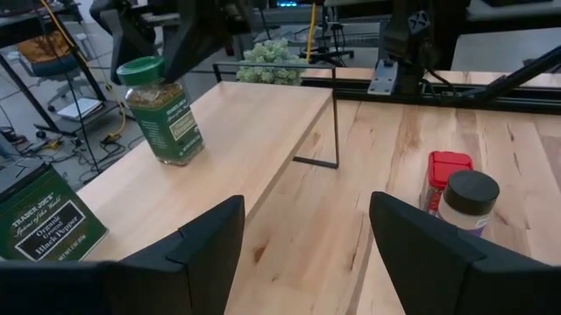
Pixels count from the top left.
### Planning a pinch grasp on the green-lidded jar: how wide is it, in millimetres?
For the green-lidded jar, the width is 51mm.

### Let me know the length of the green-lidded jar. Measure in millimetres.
The longest side of the green-lidded jar is approximately 112mm.

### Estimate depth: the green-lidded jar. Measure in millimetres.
Measured from the camera, the green-lidded jar is 261mm away.

